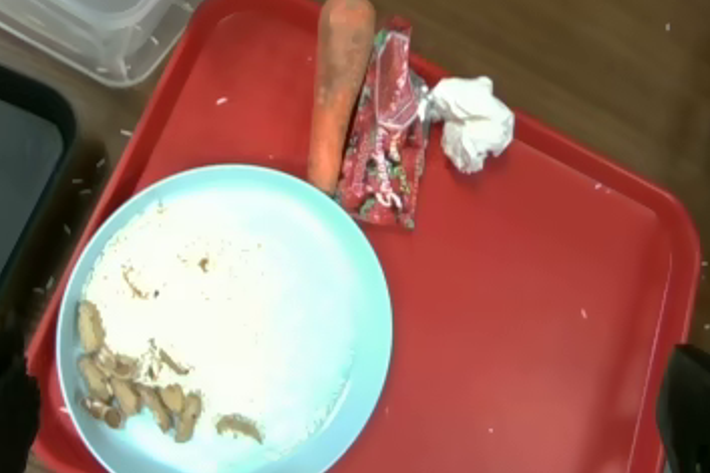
Operator: Horizontal alignment with the plate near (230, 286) requires moving which way, left or right?
Robot: left
Operator: How far away along the pointing direction is the plate from the gripper fingertips (cm)?
Robot: 23.1 cm
